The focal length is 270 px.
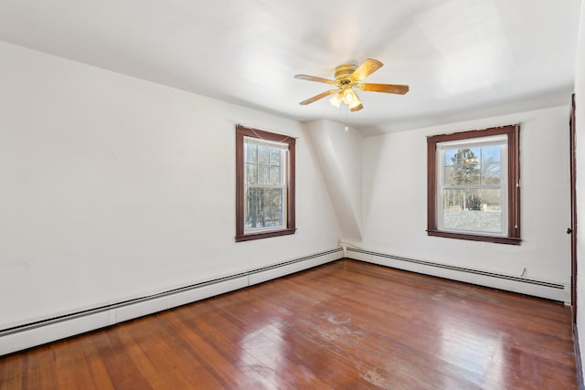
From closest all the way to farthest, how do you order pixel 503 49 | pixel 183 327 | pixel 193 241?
pixel 503 49 → pixel 183 327 → pixel 193 241

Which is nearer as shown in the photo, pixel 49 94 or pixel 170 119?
pixel 49 94

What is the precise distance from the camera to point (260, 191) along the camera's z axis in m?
3.94

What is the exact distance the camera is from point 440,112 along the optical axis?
3.71m

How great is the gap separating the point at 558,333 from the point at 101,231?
434 centimetres

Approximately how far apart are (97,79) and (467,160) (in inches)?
184

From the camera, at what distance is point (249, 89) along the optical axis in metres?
2.98

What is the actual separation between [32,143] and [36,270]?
1.05 meters

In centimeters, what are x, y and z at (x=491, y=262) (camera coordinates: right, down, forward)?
(273, 93, 365)

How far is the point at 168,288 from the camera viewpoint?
2930 mm

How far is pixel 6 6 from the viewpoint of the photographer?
5.46ft

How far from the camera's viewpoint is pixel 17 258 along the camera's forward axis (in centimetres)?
213

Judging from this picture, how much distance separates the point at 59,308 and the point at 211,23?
2.64 m

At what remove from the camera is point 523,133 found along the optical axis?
3404 mm

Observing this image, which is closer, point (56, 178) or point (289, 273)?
point (56, 178)

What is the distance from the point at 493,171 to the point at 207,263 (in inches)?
159

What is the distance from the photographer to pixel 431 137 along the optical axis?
4.16 metres

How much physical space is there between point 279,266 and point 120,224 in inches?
87.0

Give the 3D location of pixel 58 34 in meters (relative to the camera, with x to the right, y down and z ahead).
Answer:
(-1.72, -1.19, 1.96)

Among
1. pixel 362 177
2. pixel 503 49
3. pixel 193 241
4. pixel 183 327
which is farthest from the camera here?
pixel 362 177

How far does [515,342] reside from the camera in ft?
7.53

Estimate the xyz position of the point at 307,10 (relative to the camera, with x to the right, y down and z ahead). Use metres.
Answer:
(0.09, -1.15, 1.65)
